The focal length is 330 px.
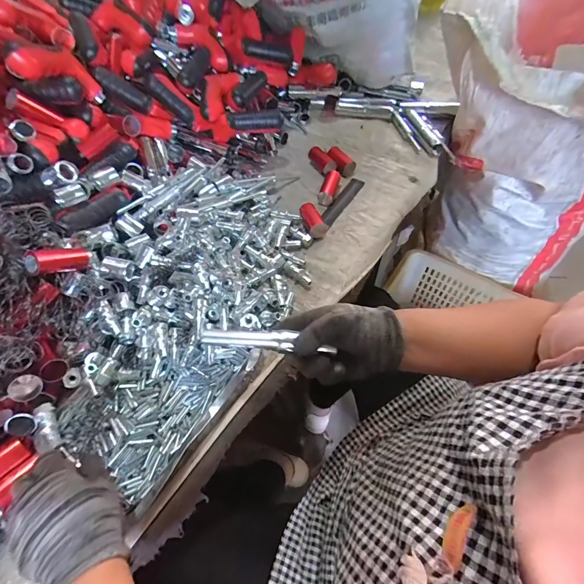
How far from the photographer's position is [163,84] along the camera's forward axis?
0.583 metres

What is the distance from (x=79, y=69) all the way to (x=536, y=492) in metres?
0.734

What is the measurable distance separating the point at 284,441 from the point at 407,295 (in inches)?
23.69

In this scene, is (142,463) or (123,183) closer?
(142,463)

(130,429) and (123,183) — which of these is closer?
(130,429)

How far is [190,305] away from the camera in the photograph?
443mm

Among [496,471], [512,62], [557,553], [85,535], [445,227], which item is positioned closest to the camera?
[557,553]

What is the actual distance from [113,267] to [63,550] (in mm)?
309

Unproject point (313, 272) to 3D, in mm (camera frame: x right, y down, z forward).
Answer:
(34, -31, 531)

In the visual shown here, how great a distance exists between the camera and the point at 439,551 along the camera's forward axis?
0.203 metres

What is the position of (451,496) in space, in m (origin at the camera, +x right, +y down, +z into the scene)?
(0.112, 0.144, 0.230)

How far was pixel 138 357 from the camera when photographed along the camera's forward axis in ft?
1.404

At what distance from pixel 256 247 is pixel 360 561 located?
0.389m

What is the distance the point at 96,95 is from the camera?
0.543m

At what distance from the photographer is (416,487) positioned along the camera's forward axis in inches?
9.91

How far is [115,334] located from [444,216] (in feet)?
2.594

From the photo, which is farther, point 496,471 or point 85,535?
point 85,535

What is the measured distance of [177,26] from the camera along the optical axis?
0.680 meters

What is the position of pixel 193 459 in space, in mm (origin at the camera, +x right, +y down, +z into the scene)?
(-118, 200, 393)

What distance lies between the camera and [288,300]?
0.477 metres

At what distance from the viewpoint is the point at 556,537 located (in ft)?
0.517

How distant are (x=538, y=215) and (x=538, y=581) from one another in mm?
731

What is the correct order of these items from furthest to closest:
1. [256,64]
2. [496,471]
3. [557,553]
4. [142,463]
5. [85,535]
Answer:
[256,64], [142,463], [85,535], [496,471], [557,553]
